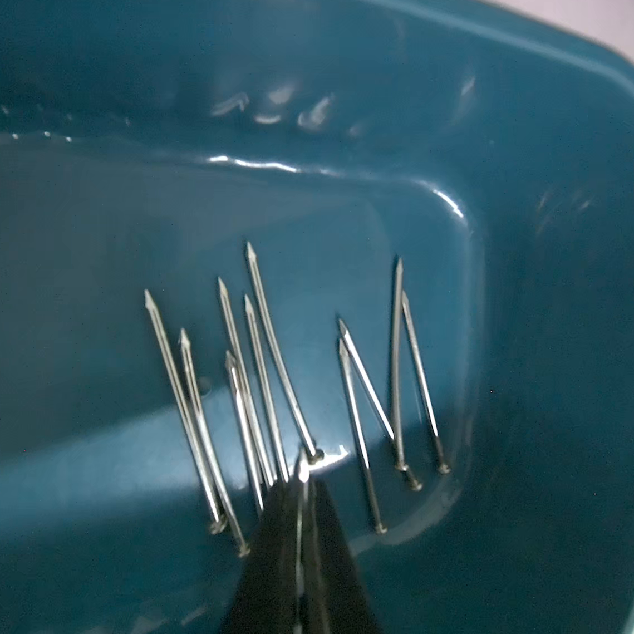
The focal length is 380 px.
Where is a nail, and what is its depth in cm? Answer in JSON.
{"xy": [216, 528], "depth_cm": 11.8}
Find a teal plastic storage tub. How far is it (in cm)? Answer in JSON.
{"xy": [41, 136], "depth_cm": 9.1}
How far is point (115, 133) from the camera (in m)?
0.095
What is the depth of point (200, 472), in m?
0.115
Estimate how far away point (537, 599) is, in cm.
12.0
